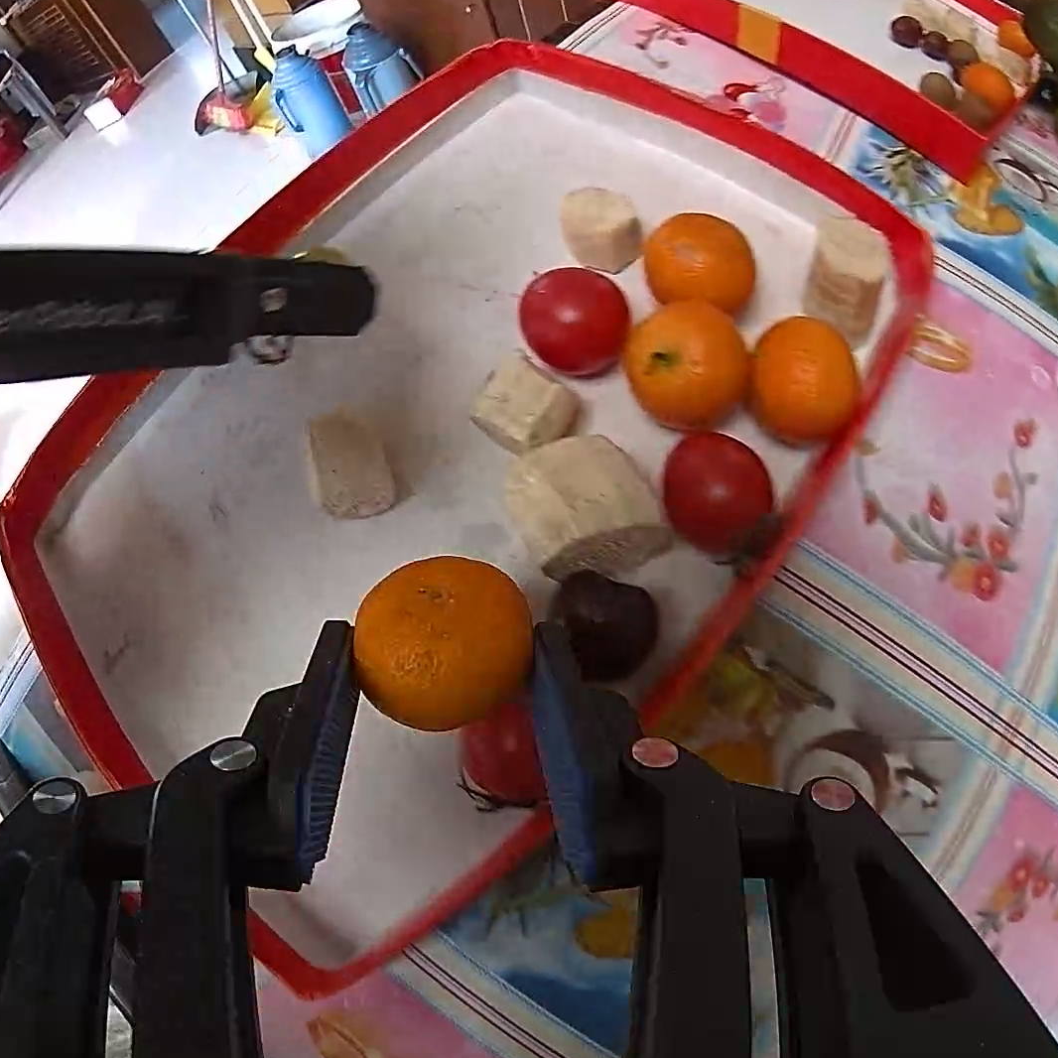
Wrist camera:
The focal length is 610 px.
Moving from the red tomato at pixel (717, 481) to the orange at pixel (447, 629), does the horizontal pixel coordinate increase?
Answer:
no
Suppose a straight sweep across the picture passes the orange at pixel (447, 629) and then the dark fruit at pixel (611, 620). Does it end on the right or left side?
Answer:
right
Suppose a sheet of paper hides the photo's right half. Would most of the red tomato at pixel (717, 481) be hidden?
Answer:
yes
